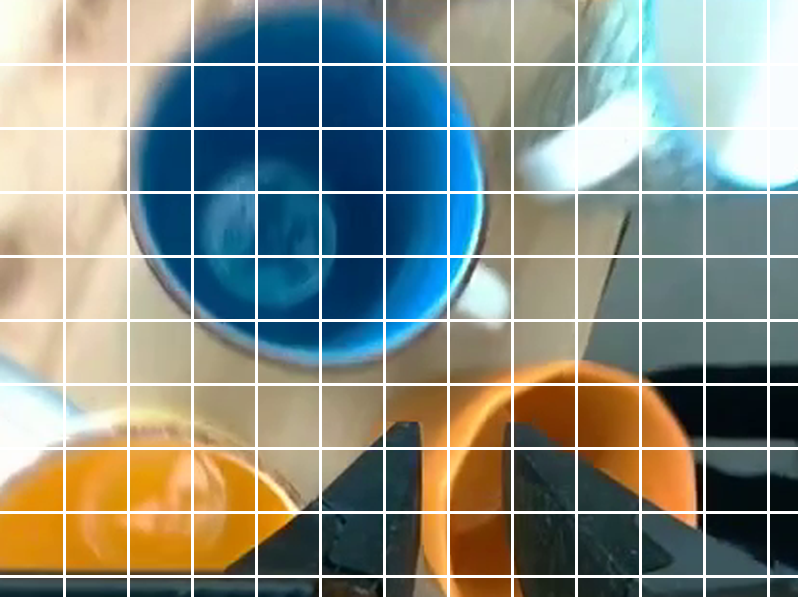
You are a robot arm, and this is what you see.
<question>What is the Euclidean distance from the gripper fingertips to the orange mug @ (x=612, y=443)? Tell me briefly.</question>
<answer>About 0.122 m.</answer>
